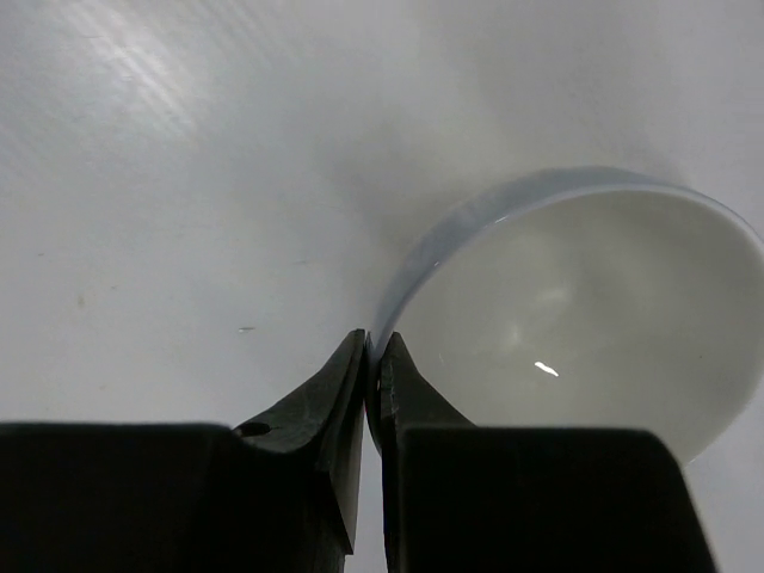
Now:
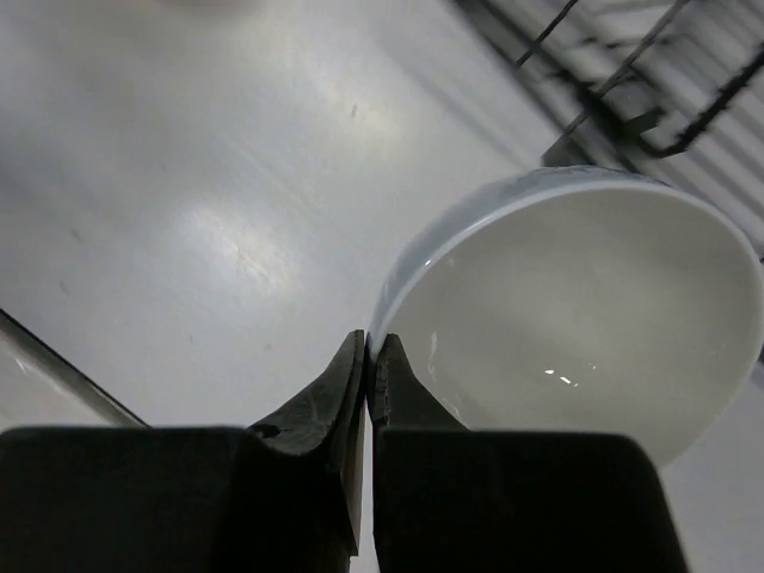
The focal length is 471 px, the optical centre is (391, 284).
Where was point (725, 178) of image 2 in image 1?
out of view
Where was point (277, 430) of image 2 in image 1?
on the gripper
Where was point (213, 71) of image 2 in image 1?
out of view
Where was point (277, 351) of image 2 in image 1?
[263, 344]
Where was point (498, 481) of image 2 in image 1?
on the gripper
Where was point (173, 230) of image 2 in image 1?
[23, 60]
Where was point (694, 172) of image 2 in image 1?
out of view
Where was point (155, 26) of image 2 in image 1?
out of view
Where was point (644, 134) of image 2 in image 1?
out of view
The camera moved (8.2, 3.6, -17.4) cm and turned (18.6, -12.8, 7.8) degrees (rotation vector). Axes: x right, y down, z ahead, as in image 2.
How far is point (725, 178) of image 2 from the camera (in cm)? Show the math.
In image 1: out of view, so can't triangulate
Estimated depth ~ 31.1 cm
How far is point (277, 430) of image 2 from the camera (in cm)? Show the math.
In image 1: it moves with the camera, so can't triangulate
Estimated depth ~ 7.3 cm
